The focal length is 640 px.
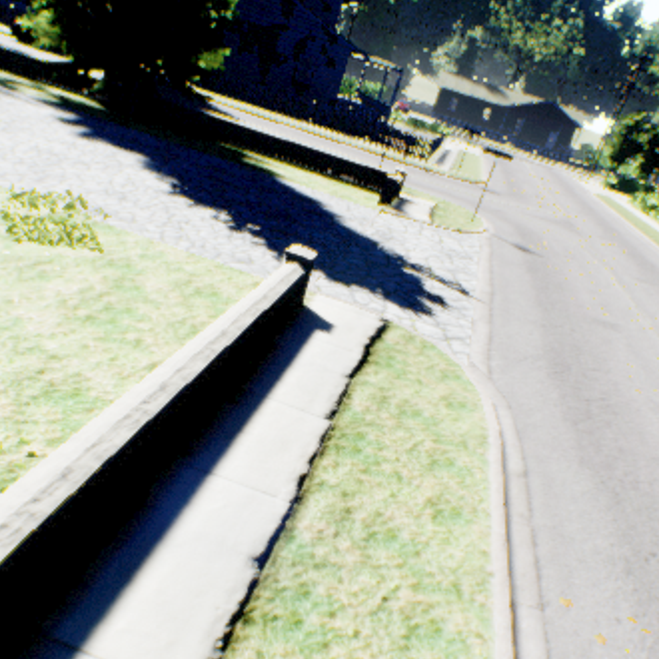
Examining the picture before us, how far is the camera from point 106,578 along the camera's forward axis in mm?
4462

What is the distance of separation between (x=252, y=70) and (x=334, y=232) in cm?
3098

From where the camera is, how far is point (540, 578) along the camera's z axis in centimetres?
608

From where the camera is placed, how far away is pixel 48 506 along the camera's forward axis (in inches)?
158

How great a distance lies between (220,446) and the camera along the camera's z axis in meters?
6.39

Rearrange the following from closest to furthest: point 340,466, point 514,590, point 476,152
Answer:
point 514,590 < point 340,466 < point 476,152

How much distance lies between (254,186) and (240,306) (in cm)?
1171

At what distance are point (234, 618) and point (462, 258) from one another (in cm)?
1466

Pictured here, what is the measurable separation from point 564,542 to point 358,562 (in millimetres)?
2677

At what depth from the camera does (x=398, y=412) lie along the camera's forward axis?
26.9 ft

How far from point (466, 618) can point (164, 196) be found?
12.4 metres

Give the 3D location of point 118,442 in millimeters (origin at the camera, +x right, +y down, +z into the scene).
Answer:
(-1640, 889, 4847)

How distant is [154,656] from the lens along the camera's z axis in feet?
13.1

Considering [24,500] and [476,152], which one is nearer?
[24,500]

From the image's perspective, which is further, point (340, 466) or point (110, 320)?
point (110, 320)

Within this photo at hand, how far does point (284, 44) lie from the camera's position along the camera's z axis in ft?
142

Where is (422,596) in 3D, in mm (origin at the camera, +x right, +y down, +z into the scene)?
(777, 2258, 5213)

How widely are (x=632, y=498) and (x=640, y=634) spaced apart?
2.64 metres

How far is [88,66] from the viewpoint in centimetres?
2294

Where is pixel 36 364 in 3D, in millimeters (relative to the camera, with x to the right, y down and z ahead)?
(-3261, 412, 7006)

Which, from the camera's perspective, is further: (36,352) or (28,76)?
(28,76)

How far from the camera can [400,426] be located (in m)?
7.87

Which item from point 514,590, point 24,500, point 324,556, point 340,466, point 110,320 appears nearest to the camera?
point 24,500
